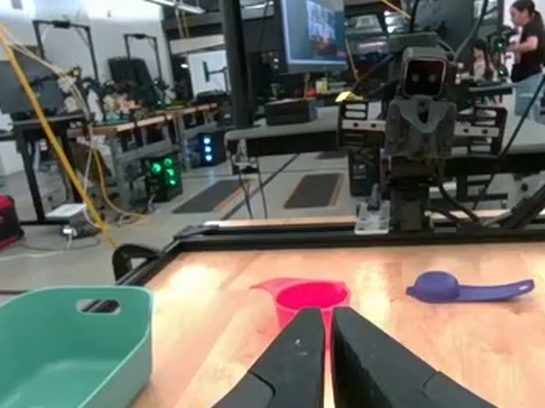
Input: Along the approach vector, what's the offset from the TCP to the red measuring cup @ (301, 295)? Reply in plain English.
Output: Looking down the gripper's axis, the fingertips are behind the red measuring cup @ (301, 295) by 37.3cm.
